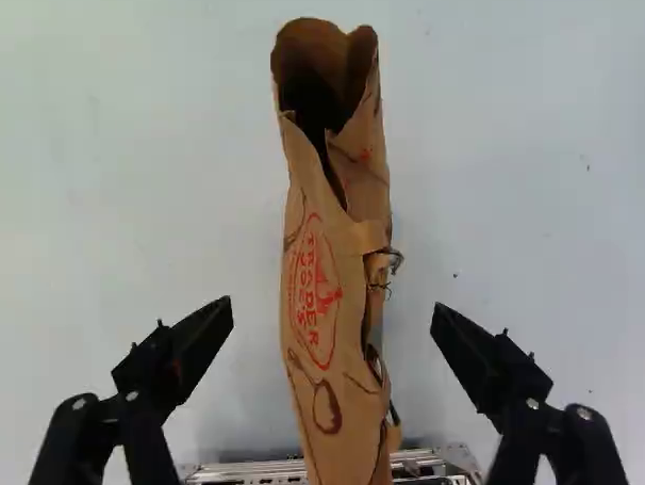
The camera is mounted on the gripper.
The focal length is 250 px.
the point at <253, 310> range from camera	19 in
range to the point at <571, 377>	19 in
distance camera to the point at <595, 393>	19 in
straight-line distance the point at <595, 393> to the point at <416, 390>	15 in
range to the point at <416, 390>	19 in
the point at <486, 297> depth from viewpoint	19 in
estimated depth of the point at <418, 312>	19 in
